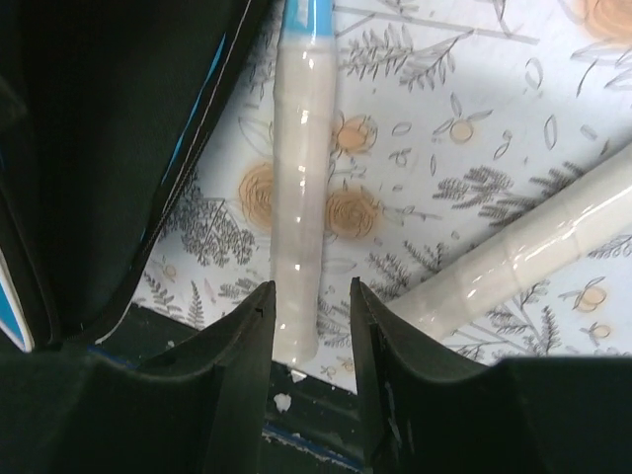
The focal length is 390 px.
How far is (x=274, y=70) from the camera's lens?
7.07 inches

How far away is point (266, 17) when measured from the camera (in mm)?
171

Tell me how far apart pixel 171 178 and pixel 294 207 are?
0.057 m

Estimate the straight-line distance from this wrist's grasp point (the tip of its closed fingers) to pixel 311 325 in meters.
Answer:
0.074

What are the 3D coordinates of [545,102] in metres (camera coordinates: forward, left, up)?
(0.154, -0.092, 0.056)

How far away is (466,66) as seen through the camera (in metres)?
0.157

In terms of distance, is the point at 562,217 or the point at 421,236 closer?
the point at 562,217

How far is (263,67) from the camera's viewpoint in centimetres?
18.1

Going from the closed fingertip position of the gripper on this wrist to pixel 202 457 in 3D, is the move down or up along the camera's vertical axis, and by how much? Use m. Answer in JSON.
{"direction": "down", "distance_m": 0.017}

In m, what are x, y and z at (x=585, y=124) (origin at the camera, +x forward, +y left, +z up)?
(0.153, -0.107, 0.047)

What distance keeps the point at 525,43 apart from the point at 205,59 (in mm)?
126

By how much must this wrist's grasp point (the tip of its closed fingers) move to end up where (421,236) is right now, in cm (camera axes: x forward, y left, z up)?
(4.2, -5.3, 2.2)

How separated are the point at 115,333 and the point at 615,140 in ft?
1.065

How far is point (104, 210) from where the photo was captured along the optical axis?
0.172 metres

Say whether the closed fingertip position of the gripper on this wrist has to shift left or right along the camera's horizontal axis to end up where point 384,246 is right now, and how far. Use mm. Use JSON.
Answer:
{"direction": "right", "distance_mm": 36}

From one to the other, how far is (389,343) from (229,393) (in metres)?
0.037

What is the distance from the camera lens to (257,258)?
0.736 ft

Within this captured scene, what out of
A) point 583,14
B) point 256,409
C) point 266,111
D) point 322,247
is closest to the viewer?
point 256,409

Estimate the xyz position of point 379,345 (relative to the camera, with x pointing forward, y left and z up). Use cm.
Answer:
(8.9, -1.4, -2.4)

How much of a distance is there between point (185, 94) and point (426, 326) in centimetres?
14.6

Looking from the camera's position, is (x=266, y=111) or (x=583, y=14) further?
(x=266, y=111)

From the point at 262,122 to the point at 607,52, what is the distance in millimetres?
144

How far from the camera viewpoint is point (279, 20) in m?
0.170

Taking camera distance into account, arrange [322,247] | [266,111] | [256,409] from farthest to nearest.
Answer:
[322,247] > [266,111] > [256,409]

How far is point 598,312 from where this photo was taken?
0.594 ft

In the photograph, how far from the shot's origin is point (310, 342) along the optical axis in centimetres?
22.3

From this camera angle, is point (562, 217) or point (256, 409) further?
point (562, 217)
